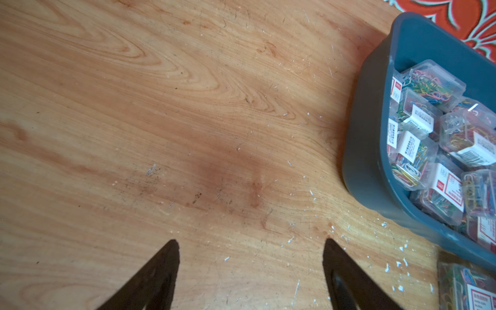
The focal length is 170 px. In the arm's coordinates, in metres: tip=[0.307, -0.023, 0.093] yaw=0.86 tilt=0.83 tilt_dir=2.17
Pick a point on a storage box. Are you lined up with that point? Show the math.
Storage box: at (370, 149)
Going straight down, the gripper lands at: (230, 233)
Error right in the picture ~ 0.117 m
Error up in the picture ~ 0.068 m
Picture right, in the arm's axes = (cos(yaw), sin(yaw)) = (cos(0.86), sin(0.86)) = (0.652, 0.758)
Picture up, in the arm's axes = (-sin(yaw), cos(yaw)) = (-0.758, 0.652)
Move = error right * picture right + error up * picture up = 0.117 * (0.652, 0.758) + 0.068 * (-0.758, 0.652) = (0.025, 0.133) m
Target = tip + move = (0.307, -0.023) + (0.025, 0.133) = (0.332, 0.110) m
Distance to move = sqrt(0.025**2 + 0.133**2) = 0.135 m
Lined up (within 0.02 m)? 0.135 >= 0.02, so no
